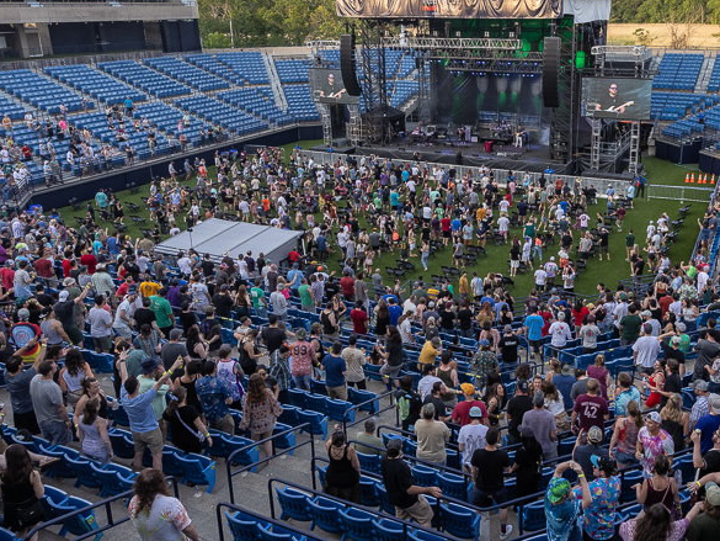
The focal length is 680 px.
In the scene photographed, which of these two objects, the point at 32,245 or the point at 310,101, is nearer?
the point at 32,245

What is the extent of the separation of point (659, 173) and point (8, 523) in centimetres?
2870

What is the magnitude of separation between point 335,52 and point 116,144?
14.8 metres

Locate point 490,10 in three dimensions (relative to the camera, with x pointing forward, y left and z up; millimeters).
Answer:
(25996, -5243, 10395)

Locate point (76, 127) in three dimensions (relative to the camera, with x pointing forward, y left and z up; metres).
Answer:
(32.78, 12.51, 6.58)

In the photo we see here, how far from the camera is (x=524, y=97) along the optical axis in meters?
34.0

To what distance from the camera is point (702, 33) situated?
6953 centimetres

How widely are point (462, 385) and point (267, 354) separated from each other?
3300 mm

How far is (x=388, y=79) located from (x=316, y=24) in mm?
36179

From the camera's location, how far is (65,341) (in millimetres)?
11013

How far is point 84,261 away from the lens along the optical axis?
1555 cm

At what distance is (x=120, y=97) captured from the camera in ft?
121

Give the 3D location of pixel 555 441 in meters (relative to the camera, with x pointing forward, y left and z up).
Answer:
(7.35, -2.18, -1.87)

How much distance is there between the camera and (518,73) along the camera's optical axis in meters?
32.4

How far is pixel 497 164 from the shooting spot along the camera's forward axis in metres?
29.2

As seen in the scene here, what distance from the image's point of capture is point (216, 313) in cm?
1281

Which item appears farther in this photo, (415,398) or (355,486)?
(415,398)

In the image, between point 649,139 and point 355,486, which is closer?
point 355,486

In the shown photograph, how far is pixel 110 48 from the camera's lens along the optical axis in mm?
43901

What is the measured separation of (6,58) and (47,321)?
35849 millimetres

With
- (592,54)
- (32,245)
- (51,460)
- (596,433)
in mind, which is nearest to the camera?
(596,433)

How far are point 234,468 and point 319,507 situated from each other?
1.83 m

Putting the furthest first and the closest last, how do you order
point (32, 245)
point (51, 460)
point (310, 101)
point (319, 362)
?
point (310, 101) > point (32, 245) > point (319, 362) > point (51, 460)
